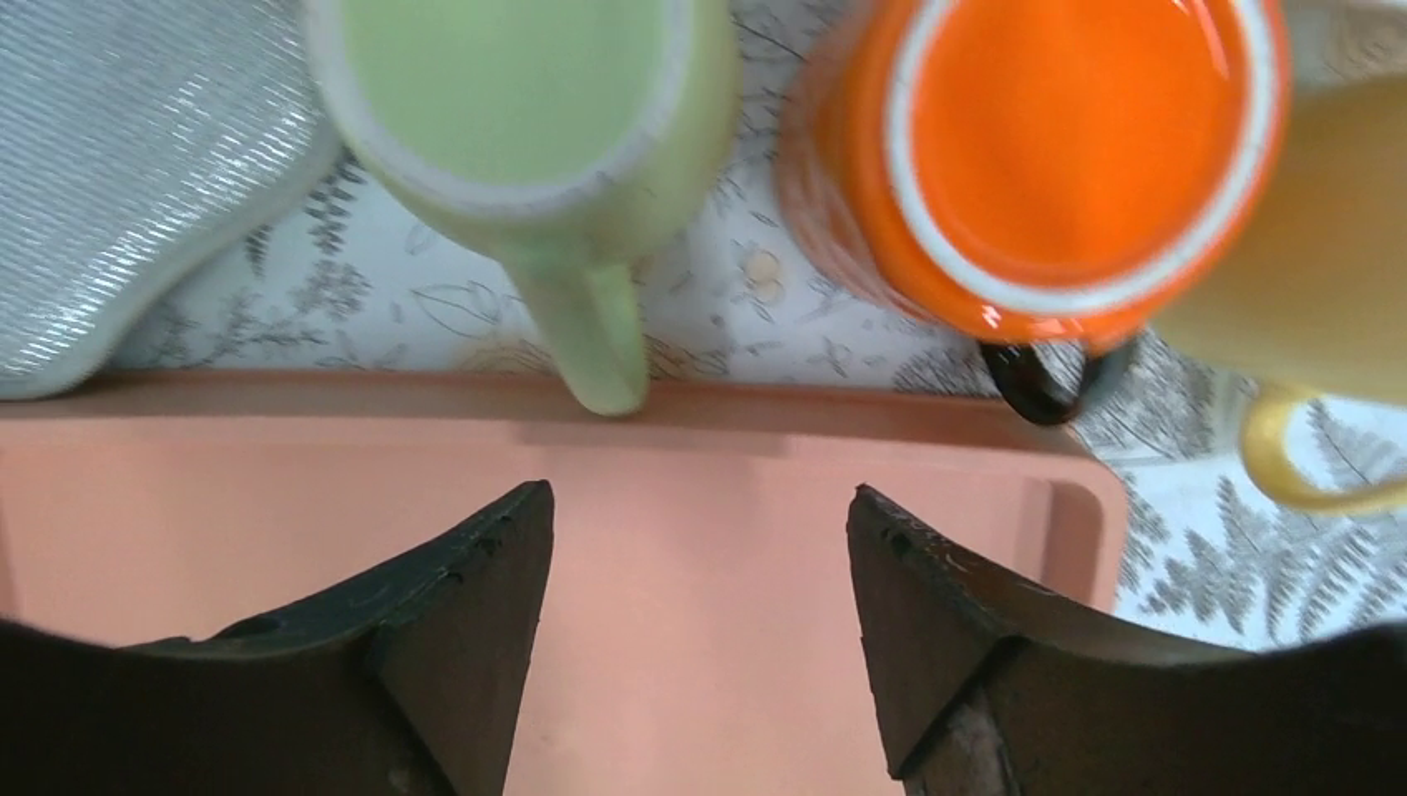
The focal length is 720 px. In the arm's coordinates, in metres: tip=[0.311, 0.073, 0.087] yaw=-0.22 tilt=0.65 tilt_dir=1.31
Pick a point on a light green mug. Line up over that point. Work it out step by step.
Light green mug: at (535, 115)
Going straight down, the gripper lands at: (693, 440)
Error right in the picture ≈ -0.025 m
Error up in the picture ≈ 0.071 m
Picture right, in the arm's axes = (cos(yaw), sin(yaw)) = (cos(-0.22), sin(-0.22)) = (0.976, -0.218)
Picture up, in the arm's axes = (-sin(yaw), cos(yaw)) = (0.218, 0.976)
Move = error right × picture right + error up × picture up = -0.025 × (0.976, -0.218) + 0.071 × (0.218, 0.976) = (-0.009, 0.075) m
New position = tip + move = (0.311, 0.073) + (-0.009, 0.075) = (0.302, 0.148) m
Length of the move = √((-0.009)² + 0.075²) = 0.076 m
Lined up to begin with (within 0.02 m)? 0.076 ≥ 0.02, so no
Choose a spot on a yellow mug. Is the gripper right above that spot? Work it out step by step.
Yellow mug: at (1291, 314)
Going straight down, the gripper lands at: (693, 440)
Error right in the picture ≈ 0.143 m
Error up in the picture ≈ 0.036 m
Picture right, in the arm's axes = (cos(yaw), sin(yaw)) = (cos(-0.22), sin(-0.22)) = (0.976, -0.218)
Picture up, in the arm's axes = (-sin(yaw), cos(yaw)) = (0.218, 0.976)
Move = error right × picture right + error up × picture up = 0.143 × (0.976, -0.218) + 0.036 × (0.218, 0.976) = (0.147, 0.004) m
New position = tip + move = (0.311, 0.073) + (0.147, 0.004) = (0.458, 0.077) m
Length of the move = √(0.147² + 0.004²) = 0.147 m
Lined up (within 0.02 m)? 0.147 ≥ 0.02, so no
